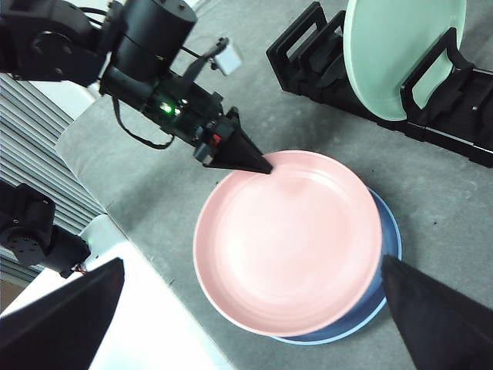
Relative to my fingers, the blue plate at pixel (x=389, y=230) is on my right.
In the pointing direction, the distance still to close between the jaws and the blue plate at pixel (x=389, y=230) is 0.221 m.
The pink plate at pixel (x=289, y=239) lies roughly 0.265 m from the fingertips.
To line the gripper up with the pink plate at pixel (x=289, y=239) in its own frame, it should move 0.040 m right and 0.124 m down.
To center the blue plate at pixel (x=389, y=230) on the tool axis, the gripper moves 0.144 m right and 0.107 m down.
